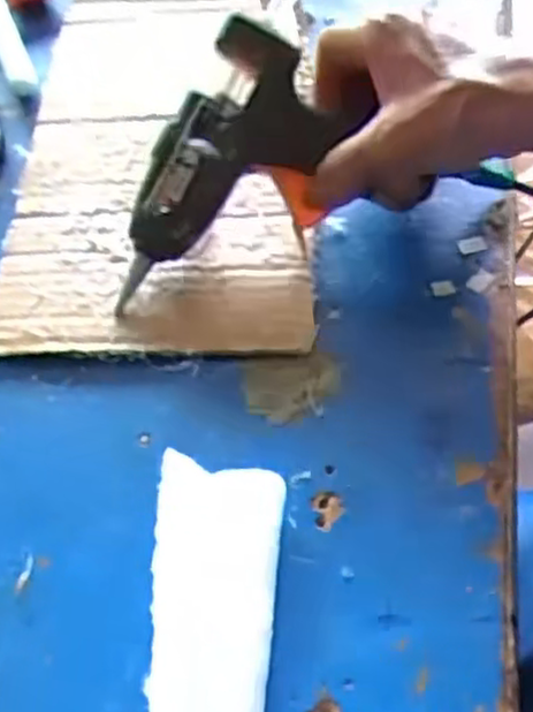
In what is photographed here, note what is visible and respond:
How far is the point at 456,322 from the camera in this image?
0.371m

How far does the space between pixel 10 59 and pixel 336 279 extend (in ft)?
0.781

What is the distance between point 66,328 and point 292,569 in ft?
0.504

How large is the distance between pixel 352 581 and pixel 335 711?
4.8 cm

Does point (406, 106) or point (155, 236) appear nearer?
point (406, 106)

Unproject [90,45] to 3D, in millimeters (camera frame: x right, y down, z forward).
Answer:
(-101, -178, 520)

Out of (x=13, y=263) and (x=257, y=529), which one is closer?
(x=257, y=529)

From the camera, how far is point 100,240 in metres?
0.416

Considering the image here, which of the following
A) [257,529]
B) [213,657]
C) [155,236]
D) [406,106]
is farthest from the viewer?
[155,236]

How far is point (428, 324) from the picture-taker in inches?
14.71

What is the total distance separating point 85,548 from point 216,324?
0.113 metres

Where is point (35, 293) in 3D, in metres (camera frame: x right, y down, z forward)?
(-0.105, -0.028, 0.400)

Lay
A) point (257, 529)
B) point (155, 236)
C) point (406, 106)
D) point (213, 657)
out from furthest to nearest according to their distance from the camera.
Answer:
point (155, 236)
point (406, 106)
point (257, 529)
point (213, 657)

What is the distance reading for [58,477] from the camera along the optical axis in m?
0.350

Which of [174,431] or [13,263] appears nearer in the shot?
[174,431]

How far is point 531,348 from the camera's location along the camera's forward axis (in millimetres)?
623

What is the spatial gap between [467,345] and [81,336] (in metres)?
0.170

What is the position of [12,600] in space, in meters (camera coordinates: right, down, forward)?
(-0.096, 0.093, 0.319)

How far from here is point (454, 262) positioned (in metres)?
0.392

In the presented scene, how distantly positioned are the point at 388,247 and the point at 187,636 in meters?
0.210

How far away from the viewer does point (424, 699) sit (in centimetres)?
28.0

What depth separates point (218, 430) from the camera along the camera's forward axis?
35.1 centimetres

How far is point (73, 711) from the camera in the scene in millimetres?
292
